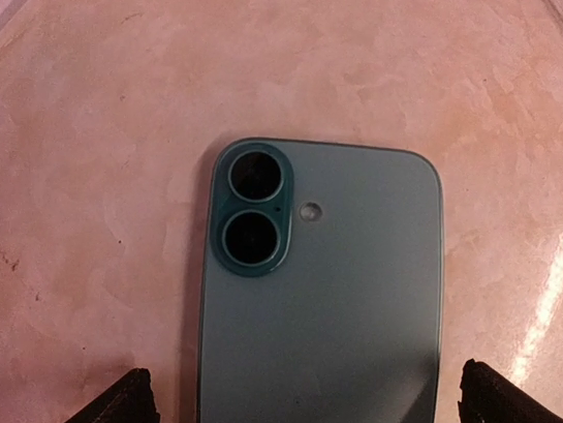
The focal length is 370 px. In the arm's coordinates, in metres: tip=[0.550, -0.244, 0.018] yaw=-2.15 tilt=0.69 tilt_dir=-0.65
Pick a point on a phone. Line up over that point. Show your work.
Phone: at (320, 316)
Where the gripper would land: (307, 390)
Offset right in the picture ~ 0.004 m
Offset up in the picture ~ 0.022 m
Picture right, in the arm's axes = (cos(yaw), sin(yaw)) = (cos(-2.15), sin(-2.15)) = (-0.547, -0.837)
Picture up, in the arm's axes = (-sin(yaw), cos(yaw)) = (0.837, -0.547)
Move = offset right * picture right + offset up * picture up = 0.004 * (-0.547, -0.837) + 0.022 * (0.837, -0.547) = (0.016, -0.015) m
New position = tip + move = (0.550, -0.244) + (0.016, -0.015) = (0.566, -0.259) m
Distance to move = sqrt(0.016**2 + (-0.015)**2) = 0.022 m
Lined up already (within 0.02 m)? 0.022 >= 0.02, so no
